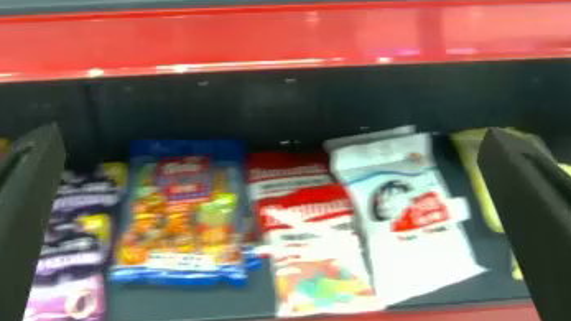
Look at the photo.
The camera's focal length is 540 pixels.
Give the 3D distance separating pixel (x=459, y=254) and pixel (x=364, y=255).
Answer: 11.8 cm
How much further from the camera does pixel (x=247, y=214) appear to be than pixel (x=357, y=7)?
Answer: 36.6 cm
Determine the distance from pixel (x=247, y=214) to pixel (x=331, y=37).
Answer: 40.0 cm
